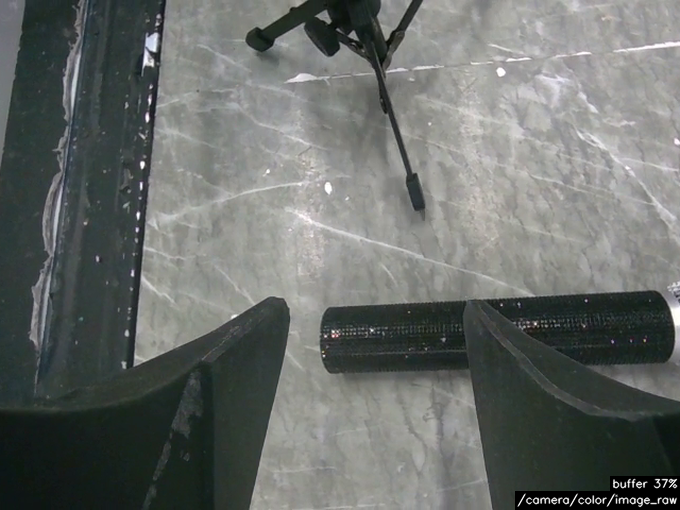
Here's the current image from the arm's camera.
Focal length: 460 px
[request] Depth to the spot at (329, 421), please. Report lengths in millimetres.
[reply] 285 mm
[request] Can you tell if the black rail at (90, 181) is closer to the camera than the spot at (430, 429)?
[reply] no
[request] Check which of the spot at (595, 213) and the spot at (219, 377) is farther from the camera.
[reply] the spot at (595, 213)
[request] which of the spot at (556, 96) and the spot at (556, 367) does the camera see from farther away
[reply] the spot at (556, 96)
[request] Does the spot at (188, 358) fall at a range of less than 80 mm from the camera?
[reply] no
